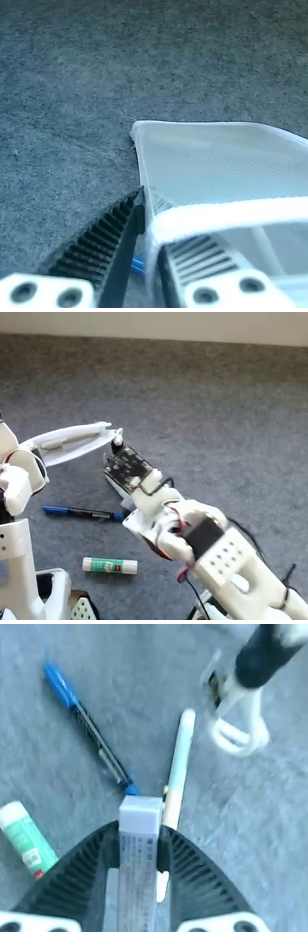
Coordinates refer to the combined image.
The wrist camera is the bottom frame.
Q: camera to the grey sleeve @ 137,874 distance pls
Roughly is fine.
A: 120 millimeters
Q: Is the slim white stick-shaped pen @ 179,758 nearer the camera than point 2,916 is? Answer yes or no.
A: no
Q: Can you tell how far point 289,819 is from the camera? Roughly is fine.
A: 230 millimeters
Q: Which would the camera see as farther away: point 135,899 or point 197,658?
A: point 197,658
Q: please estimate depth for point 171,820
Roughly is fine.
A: 214 millimeters
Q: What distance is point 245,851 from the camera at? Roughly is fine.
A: 222 millimeters
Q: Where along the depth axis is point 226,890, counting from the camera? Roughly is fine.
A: 89 millimeters
